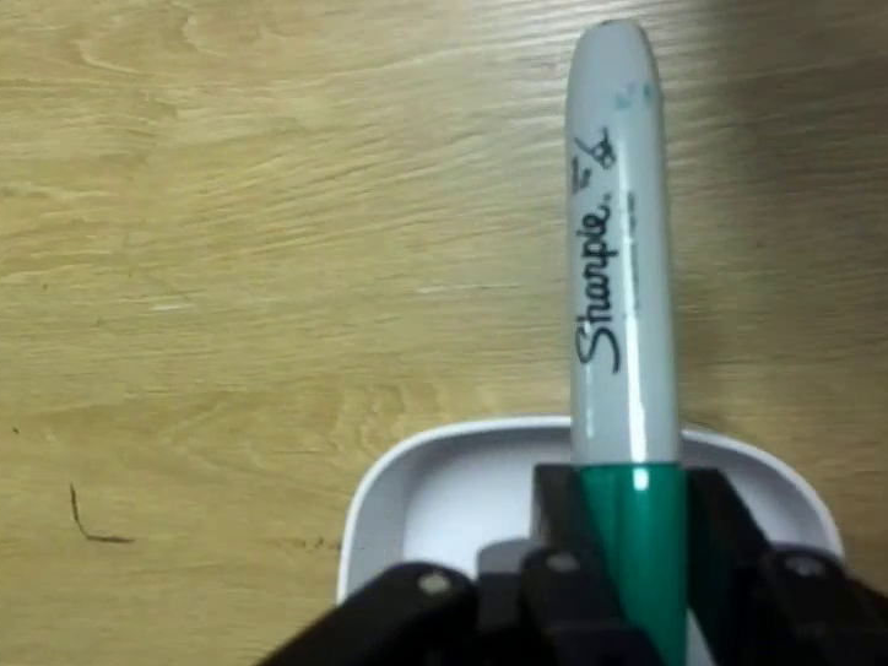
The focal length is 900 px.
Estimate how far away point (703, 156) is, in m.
0.328
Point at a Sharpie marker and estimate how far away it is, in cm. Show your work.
Location: (620, 249)
Opposite edges: (572, 357), (674, 351)
Size in pixels = √((674 − 572)² + (357 − 351)²) = 102 px
Real size ≈ 1.9 cm
Depth = focal length × real size / size in pixels = 900 × 1.9 / 102 = 16.8 cm
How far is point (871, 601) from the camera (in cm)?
12.3
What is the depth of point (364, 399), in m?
0.374
